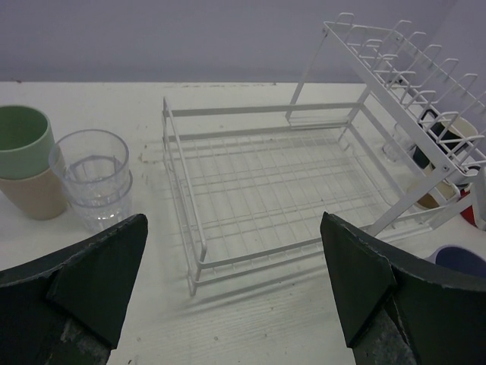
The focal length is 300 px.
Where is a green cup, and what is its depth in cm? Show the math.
Position in the image: (26, 132)
Opposite edges: (26, 106), (26, 177)
Size in the image = 177 - 106 = 71 px
Actual size ≈ 8.3 cm
Depth = focal length · actual size / size in the image = 300 · 8.3 / 71 = 35.1 cm
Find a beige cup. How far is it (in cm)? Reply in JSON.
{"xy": [38, 195], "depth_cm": 36.2}
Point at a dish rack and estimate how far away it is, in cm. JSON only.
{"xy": [254, 190], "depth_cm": 53.2}
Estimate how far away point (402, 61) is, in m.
0.908
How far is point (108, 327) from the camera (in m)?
0.106
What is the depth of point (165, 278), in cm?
40.2
